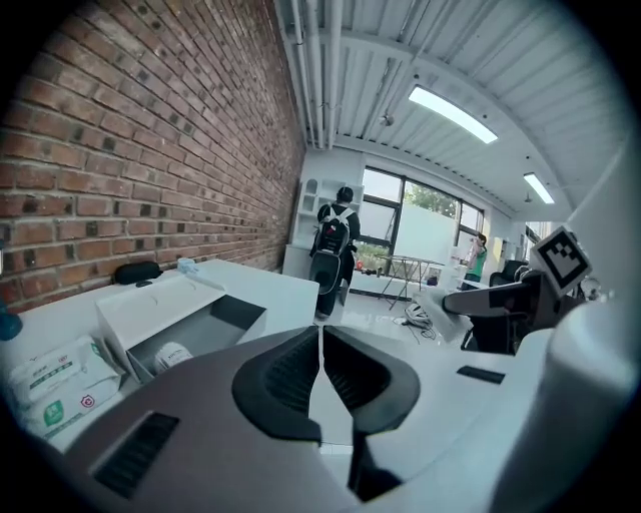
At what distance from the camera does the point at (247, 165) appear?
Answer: about 0.92 m
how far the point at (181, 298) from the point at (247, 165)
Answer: about 1.02 m
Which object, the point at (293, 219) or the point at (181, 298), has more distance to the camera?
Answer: the point at (293, 219)
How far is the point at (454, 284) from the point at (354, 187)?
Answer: about 2.70 m
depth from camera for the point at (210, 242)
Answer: about 0.75 m
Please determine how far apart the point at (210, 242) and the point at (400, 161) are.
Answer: about 3.23 m
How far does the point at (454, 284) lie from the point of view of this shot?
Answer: about 2.39 m
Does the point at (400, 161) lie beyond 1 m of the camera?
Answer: yes
